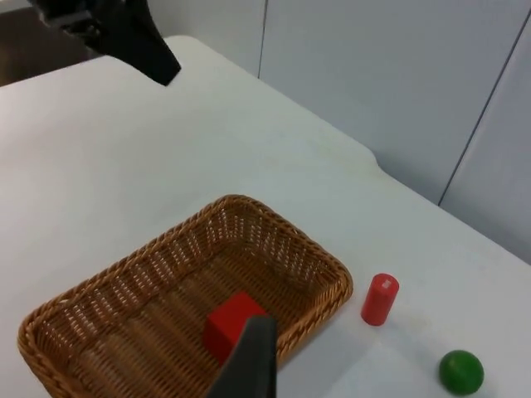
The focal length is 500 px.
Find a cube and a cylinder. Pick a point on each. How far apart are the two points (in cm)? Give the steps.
Cube: pixel (233, 324), depth ≈ 48.2 cm
Cylinder: pixel (379, 299), depth ≈ 55.0 cm
Gap across the image ≈ 15.5 cm
Depth gap = 55.0 - 48.2 = 6.8 cm
Distance = sqrt(gap across the image^2 + depth gap^2) = sqrt(15.5^2 + 6.8^2) = 16.9 cm
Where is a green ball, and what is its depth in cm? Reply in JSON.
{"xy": [462, 371], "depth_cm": 51.2}
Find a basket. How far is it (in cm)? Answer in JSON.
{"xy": [100, 290], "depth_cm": 50.6}
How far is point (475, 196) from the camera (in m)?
0.74
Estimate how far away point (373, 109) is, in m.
0.80
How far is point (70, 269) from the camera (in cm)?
58.6
